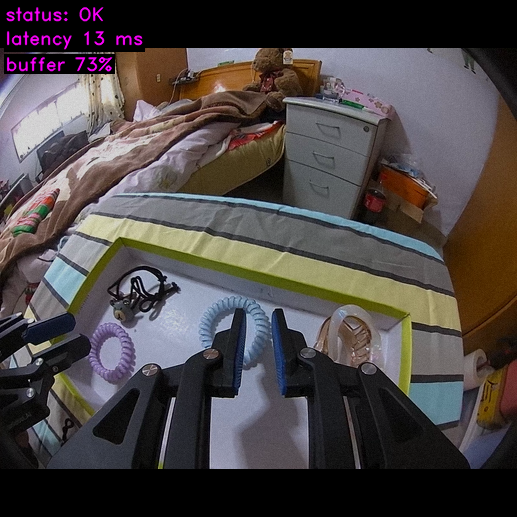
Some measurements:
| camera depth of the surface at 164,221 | 23.2 cm |
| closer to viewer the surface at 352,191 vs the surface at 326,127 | The surface at 326,127 |
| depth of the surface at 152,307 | 15.0 cm |
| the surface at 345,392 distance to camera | 6.3 cm |
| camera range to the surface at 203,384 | 6.0 cm |
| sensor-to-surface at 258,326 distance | 14.2 cm |
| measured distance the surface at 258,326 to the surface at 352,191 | 81.1 cm |
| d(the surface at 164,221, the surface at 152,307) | 12.8 cm |
